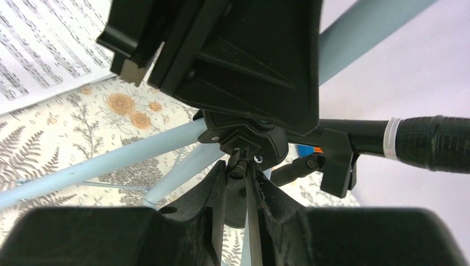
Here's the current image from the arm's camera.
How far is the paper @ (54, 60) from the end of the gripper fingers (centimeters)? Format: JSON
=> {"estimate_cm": 36.7}
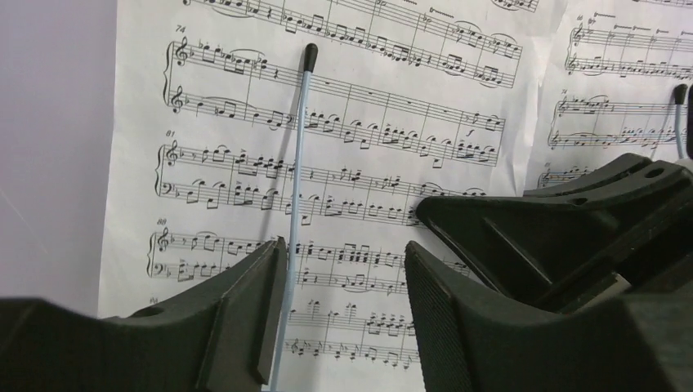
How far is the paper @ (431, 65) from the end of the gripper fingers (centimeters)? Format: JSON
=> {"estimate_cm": 10.2}
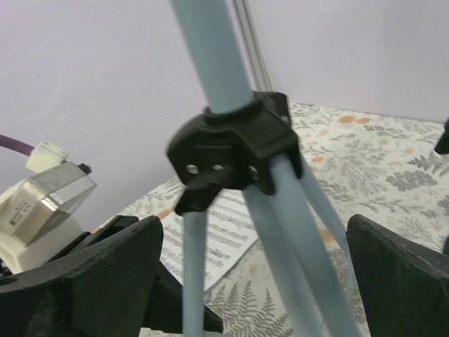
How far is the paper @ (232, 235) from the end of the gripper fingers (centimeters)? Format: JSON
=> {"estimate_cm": 39.0}
